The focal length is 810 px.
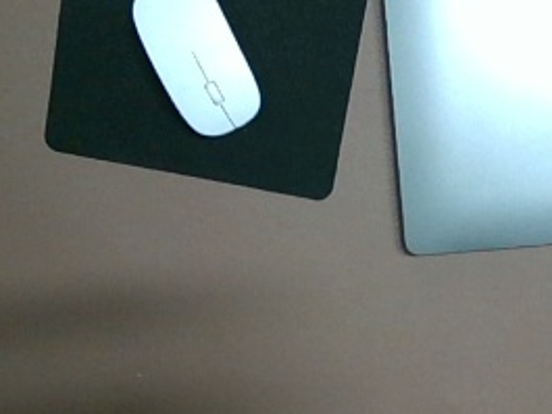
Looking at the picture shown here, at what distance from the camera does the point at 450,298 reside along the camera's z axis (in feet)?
1.839

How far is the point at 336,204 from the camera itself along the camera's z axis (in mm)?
564

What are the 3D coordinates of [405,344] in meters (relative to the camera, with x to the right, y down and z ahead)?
(0.093, 0.098, 0.568)

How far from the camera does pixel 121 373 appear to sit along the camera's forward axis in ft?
1.958

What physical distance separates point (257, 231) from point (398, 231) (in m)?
0.100

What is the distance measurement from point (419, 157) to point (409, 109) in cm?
3.3

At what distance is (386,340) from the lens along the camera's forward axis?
570 millimetres

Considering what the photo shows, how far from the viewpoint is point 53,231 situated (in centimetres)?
59.1

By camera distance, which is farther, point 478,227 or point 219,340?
point 219,340

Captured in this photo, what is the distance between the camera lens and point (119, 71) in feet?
1.874

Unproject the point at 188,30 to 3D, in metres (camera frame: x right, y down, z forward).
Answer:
(-0.056, -0.116, 0.542)

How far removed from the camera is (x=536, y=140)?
1.756 ft

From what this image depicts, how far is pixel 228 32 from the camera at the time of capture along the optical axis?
0.541 metres

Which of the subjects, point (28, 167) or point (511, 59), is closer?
point (511, 59)

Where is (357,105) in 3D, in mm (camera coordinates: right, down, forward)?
(56, -69, 554)

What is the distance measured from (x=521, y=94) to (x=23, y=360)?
15.89 inches

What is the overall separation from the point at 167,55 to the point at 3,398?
0.283 metres

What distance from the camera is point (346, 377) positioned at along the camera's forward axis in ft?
1.891

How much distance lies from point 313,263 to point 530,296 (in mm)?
154

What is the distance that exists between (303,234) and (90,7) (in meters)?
0.212

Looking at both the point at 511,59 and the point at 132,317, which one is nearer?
the point at 511,59
